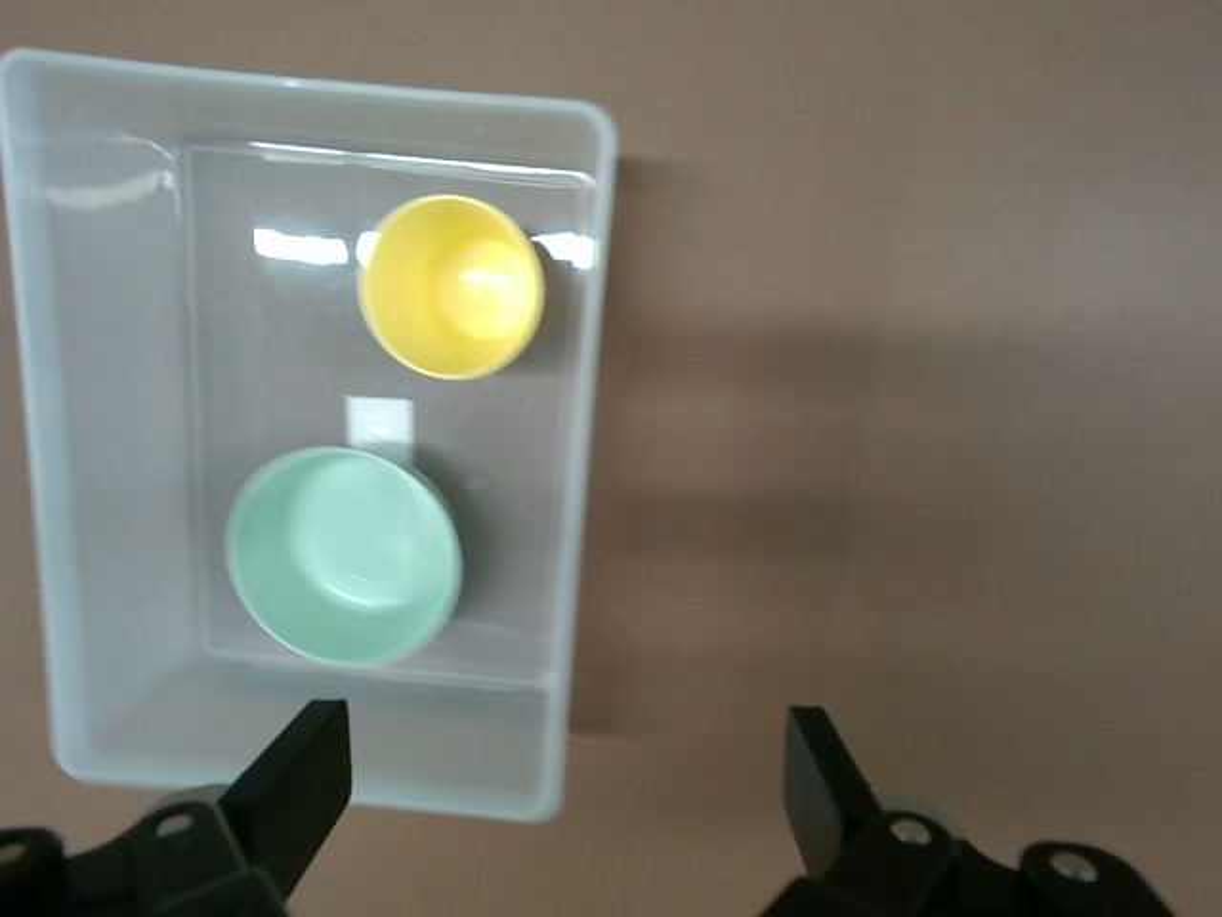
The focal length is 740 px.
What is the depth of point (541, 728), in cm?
41.8
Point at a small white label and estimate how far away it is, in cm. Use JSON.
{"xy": [379, 425], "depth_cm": 41.8}
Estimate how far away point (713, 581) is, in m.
0.434
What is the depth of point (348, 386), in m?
0.413
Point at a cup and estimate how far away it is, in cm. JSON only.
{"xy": [340, 539], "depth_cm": 43.1}
